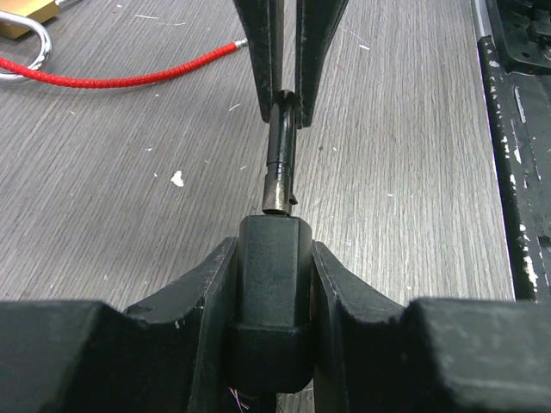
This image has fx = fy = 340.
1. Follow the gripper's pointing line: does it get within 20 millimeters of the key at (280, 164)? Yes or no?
no
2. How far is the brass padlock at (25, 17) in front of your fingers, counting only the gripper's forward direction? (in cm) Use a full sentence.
Projected onto the approach axis, the distance from the fingertips to the brass padlock at (25, 17) comes to 14.3 centimeters.
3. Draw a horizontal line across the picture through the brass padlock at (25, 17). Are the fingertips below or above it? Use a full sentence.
The fingertips appear below the brass padlock at (25, 17) in the picture.
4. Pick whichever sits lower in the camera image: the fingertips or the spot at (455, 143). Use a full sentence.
In the camera image, the fingertips appear lower than the spot at (455, 143).
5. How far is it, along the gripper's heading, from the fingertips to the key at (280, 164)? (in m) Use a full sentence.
The approach-axis offset between the TCP and the key at (280, 164) is 0.006 meters.
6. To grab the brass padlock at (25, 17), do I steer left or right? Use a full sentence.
Measured against the claw, the brass padlock at (25, 17) lies left.
